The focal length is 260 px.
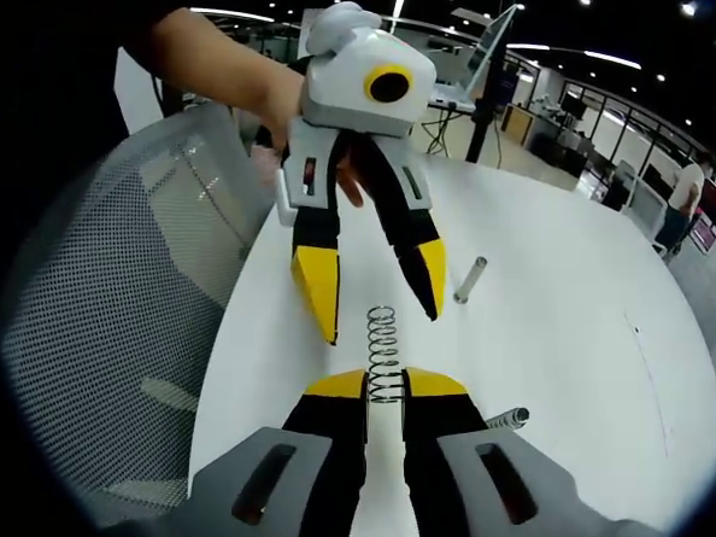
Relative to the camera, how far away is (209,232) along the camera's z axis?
9.38 inches

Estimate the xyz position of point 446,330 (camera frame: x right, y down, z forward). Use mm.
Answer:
(84, 59, 228)

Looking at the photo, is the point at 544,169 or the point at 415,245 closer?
the point at 415,245

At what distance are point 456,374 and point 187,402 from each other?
239 mm

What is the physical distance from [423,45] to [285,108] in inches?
231.14

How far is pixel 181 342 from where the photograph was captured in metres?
0.182

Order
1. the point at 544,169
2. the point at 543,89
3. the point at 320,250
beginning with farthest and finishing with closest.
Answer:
the point at 543,89
the point at 544,169
the point at 320,250

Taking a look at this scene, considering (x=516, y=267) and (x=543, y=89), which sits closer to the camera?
(x=516, y=267)

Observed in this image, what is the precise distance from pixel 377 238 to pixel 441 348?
0.156m

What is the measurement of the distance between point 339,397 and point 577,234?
58.7 centimetres

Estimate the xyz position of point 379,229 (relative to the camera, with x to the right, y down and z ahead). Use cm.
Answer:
(2.7, -5.0, 32.6)

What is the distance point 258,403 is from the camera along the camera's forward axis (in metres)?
0.166

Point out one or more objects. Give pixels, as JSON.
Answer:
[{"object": "spring", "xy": [385, 350]}]

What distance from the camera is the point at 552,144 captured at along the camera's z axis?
322.9 cm

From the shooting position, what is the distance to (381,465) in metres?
0.142

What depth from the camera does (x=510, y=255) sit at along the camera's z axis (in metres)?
0.319

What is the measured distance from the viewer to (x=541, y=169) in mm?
3088

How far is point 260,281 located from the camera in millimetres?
249
